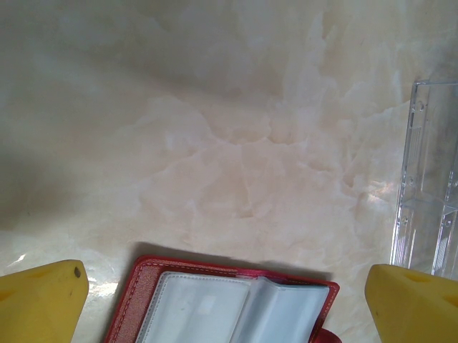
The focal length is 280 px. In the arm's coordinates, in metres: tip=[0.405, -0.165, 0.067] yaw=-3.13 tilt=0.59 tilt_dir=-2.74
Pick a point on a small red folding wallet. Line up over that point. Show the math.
Small red folding wallet: pixel (147, 271)
Spot straight below the gripper: (170, 222)
Offset right in the picture ≈ -0.014 m
Offset up in the picture ≈ -0.021 m
Picture right, in the arm's axes = (cos(yaw), sin(yaw)) = (cos(-3.13), sin(-3.13)) = (-1.000, -0.012)
Picture up, in the arm's axes = (-sin(yaw), cos(yaw)) = (0.012, -1.000)
Move = offset right × picture right + offset up × picture up = -0.014 × (-1.000, -0.012) + (-0.021) × (0.012, -1.000) = (0.014, 0.021) m
New position = tip + move = (0.405, -0.165) + (0.014, 0.021) = (0.419, -0.144) m
Length of the move = √(0.014² + 0.021²) = 0.025 m
Lined up before the move (within 0.02 m)? 0.025 ≥ 0.02, so no
